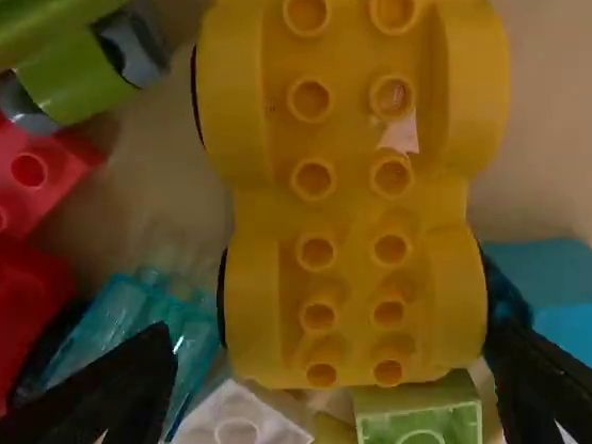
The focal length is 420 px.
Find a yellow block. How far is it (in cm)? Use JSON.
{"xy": [352, 86], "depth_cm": 7.9}
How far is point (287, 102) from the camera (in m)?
0.077
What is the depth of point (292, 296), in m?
0.089
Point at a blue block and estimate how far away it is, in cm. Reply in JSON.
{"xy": [590, 305], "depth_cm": 8.8}
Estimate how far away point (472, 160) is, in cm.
8.2
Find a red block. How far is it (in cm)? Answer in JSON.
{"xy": [30, 171], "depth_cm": 9.9}
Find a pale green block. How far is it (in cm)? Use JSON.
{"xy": [435, 412], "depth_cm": 10.5}
